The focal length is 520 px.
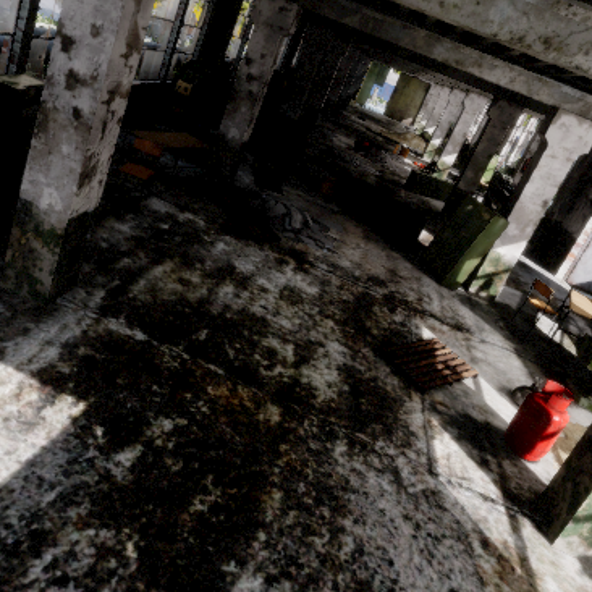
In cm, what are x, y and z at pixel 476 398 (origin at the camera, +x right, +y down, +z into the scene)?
(239, 128, 722)

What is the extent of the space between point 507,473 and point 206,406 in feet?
11.2

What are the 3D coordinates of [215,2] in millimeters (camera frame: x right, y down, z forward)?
(-2330, -8572, 13824)

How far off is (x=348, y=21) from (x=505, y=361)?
6.62m

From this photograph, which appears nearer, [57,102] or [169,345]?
[57,102]

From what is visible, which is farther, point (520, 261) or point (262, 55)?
point (520, 261)

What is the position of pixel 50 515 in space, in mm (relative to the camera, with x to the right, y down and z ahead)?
(-1630, 1408, 3716)

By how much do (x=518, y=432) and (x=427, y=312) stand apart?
9.88ft

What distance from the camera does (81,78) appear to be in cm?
434

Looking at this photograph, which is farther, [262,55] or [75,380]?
[262,55]

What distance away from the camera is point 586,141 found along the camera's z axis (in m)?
9.16

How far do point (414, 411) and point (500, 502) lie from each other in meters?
1.23

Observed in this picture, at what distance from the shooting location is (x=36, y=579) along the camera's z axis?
11.1 ft

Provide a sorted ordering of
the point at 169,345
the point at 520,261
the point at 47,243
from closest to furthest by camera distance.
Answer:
the point at 47,243 < the point at 169,345 < the point at 520,261

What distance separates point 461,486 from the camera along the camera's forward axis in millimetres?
5610

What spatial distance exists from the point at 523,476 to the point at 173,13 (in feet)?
40.6

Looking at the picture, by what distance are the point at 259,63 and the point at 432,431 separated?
7.30m

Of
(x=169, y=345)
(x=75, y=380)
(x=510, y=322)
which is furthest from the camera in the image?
(x=510, y=322)

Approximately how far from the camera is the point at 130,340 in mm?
5486

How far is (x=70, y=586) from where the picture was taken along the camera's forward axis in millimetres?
3424

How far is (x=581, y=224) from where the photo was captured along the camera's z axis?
14365 mm

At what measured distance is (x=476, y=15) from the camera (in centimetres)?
369

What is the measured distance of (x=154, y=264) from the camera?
22.8 ft
